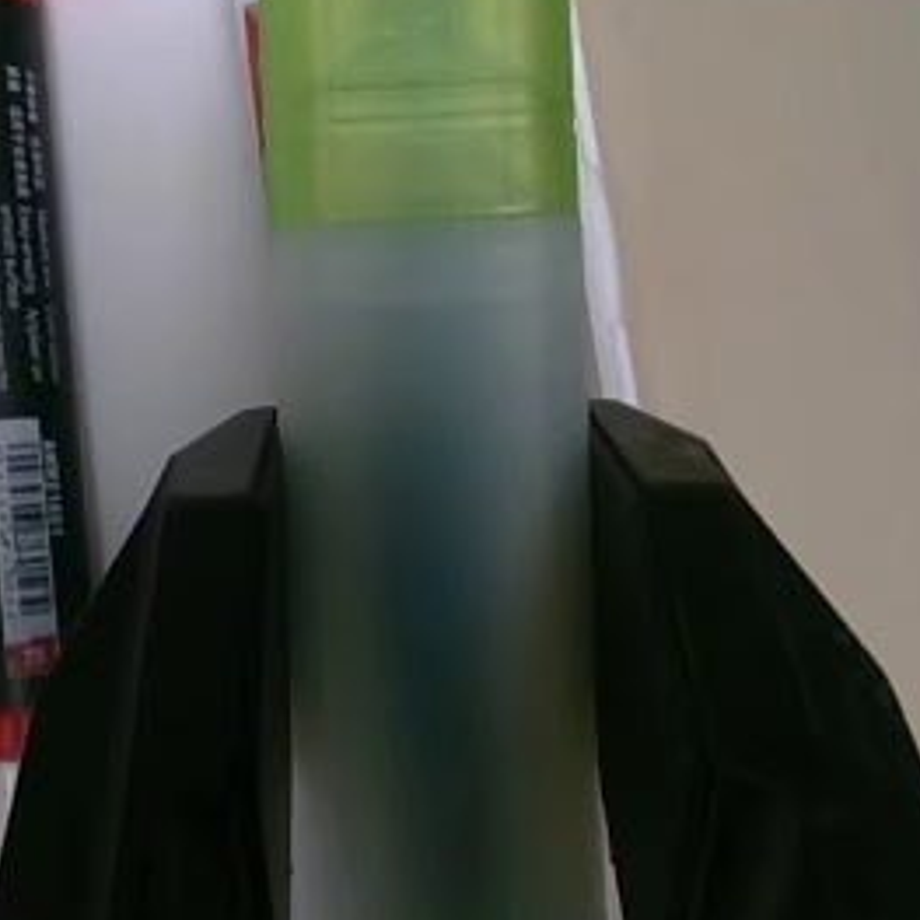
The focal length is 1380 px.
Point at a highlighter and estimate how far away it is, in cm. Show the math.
Pixel: (418, 295)
Edge pixels: (281, 407), (588, 394)
Span in the image = √((588 − 281)² + (407 − 394)²) = 307 px
Physical span ≈ 2.4 cm
Depth = focal length × physical span / span in the image = 1380 × 2.4 / 307 = 10.8 cm
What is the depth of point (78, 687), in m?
0.086
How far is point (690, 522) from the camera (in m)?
0.097
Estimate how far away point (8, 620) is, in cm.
15.7
